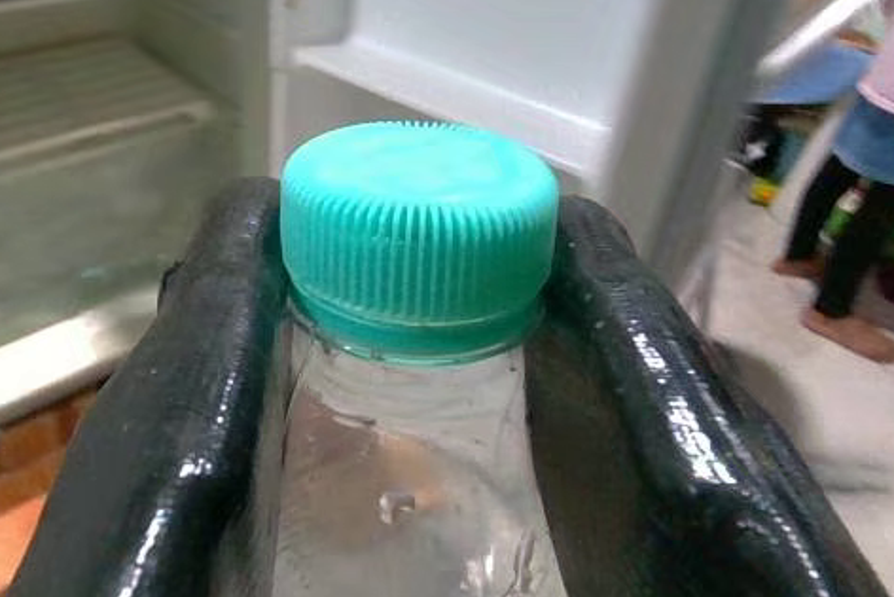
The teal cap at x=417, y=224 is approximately 3 cm in width.
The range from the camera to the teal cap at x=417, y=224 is 7 cm.
